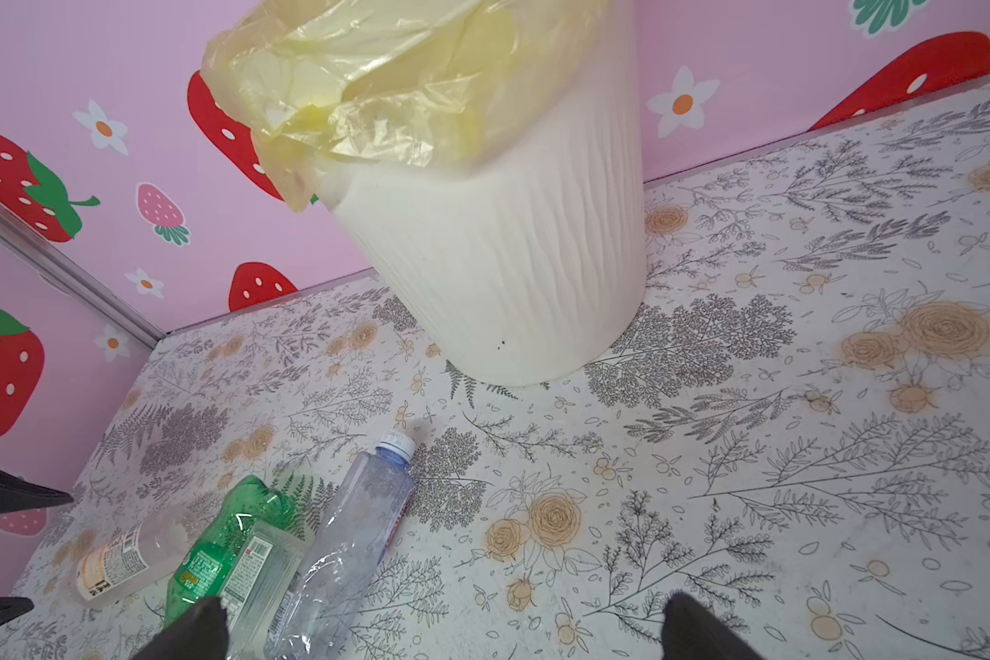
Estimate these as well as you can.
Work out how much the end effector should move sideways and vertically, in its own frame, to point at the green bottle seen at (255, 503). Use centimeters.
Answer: Left: 17.0 cm / down: 20.1 cm.
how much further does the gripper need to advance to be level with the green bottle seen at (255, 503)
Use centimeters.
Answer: About 25.4 cm.
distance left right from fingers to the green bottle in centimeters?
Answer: Left: 17.0 cm.
